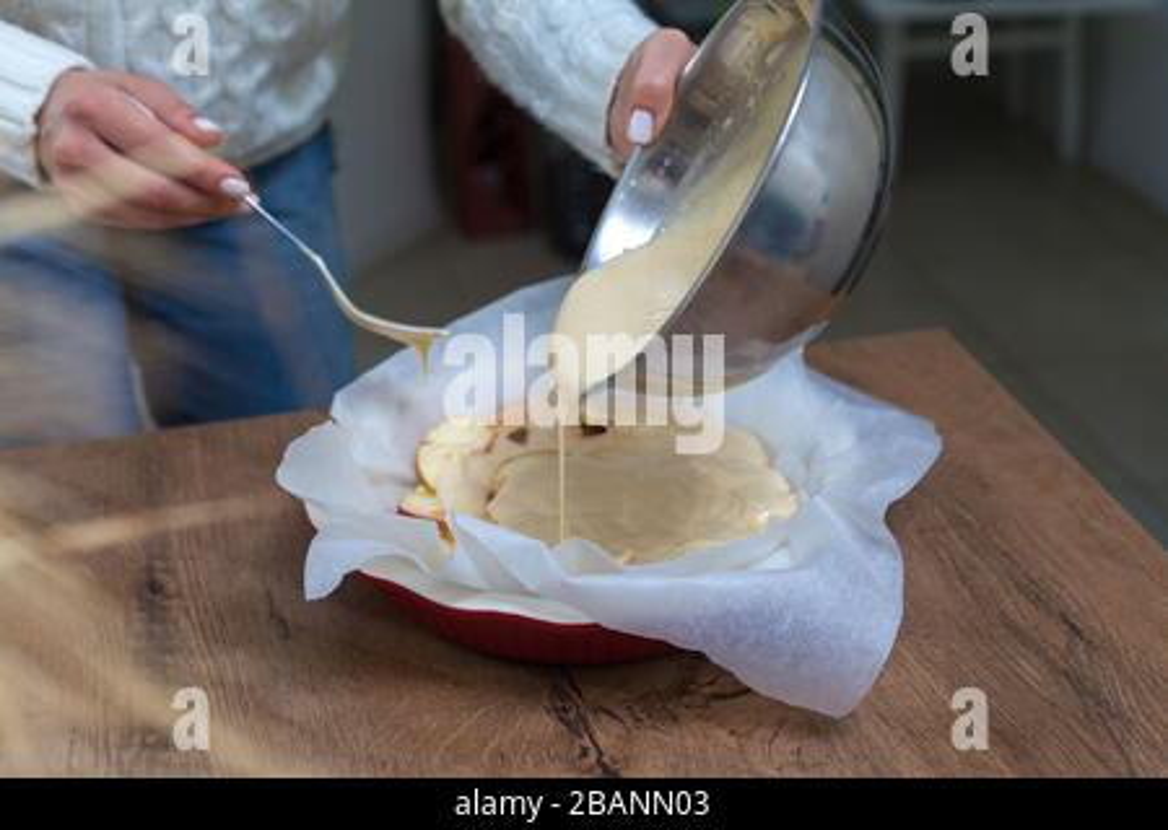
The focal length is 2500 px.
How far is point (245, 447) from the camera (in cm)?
148.0
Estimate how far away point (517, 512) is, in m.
1.35
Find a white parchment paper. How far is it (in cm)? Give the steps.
Location: (699, 597)
Opposite edges: (279, 473), (896, 566)
Span in the image = √((896 - 279)² + (566 - 473)²) = 624 px
Physical span ≈ 31.8 cm
Depth = focal length × physical span / span in the image = 2500 × 31.8 / 624 = 127.4 cm
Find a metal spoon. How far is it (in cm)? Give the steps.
Location: (341, 296)
Opposite edges: (245, 201), (426, 354)
Span in the image = √((426 - 245)² + (354 - 201)²) = 237 px
Physical span ≈ 13.3 cm
Depth = focal length × physical span / span in the image = 2500 × 13.3 / 237 = 140.3 cm
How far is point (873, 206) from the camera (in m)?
1.27
